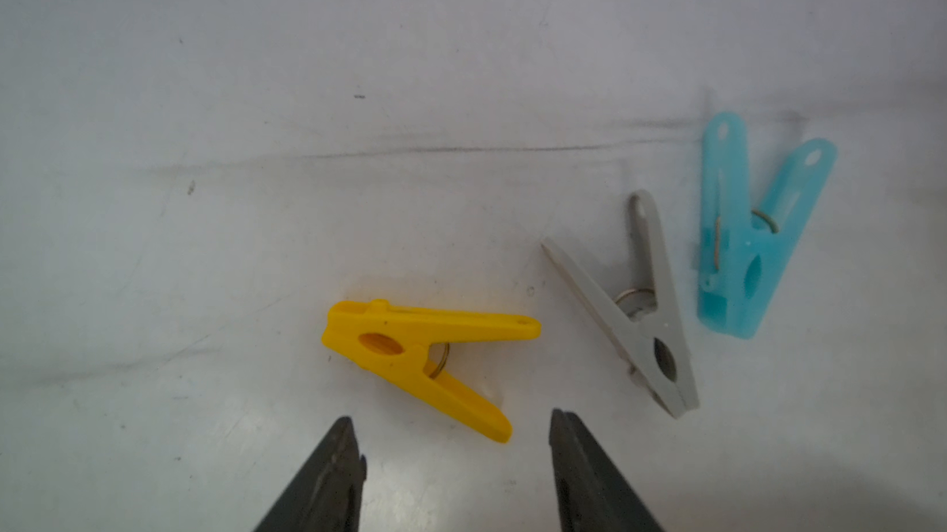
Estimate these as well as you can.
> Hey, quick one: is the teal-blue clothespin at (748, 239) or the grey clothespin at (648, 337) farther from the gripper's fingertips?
teal-blue clothespin
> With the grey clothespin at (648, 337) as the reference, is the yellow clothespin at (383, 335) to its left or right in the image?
left
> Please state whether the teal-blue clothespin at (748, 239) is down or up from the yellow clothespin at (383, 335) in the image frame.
up
